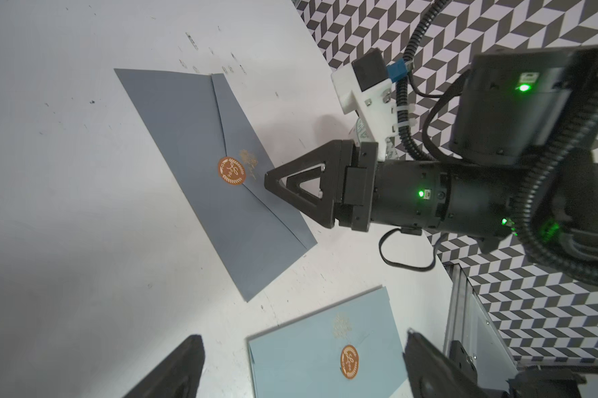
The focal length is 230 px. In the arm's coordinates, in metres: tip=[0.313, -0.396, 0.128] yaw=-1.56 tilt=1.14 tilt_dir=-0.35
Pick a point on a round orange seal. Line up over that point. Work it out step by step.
Round orange seal: pixel (232, 174)
Where the gripper would land: (203, 346)
Offset right in the picture: about -0.003 m
Offset up in the picture: about 0.149 m
Picture right, in the arm's axes = (cos(yaw), sin(yaw)) = (cos(-1.56), sin(-1.56)) = (0.011, -1.000)
Picture up, in the arm's axes = (-sin(yaw), cos(yaw)) = (1.000, 0.011)
Move = offset right * picture right + offset up * picture up = -0.003 * (0.011, -1.000) + 0.149 * (1.000, 0.011) = (0.149, 0.005) m
New position = tip + move = (0.313, -0.396) + (0.149, 0.005) = (0.462, -0.391) m
Length of the move = sqrt(0.149^2 + 0.005^2) = 0.149 m
Lined up already (within 0.02 m)? 0.149 >= 0.02, so no
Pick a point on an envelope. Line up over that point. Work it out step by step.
Envelope: pixel (196, 122)
Where the gripper would land: (203, 346)
Offset right in the picture: about -0.050 m
Offset up in the picture: about 0.189 m
Picture right, in the arm's axes = (cos(yaw), sin(yaw)) = (cos(-1.56), sin(-1.56)) = (0.011, -1.000)
Picture up, in the arm's axes = (-sin(yaw), cos(yaw)) = (1.000, 0.011)
Move = offset right * picture right + offset up * picture up = -0.050 * (0.011, -1.000) + 0.189 * (1.000, 0.011) = (0.188, 0.052) m
New position = tip + move = (0.313, -0.396) + (0.188, 0.052) = (0.501, -0.344) m
Length of the move = sqrt(0.188^2 + 0.052^2) = 0.195 m
Lined up already (within 0.02 m)? 0.195 >= 0.02, so no
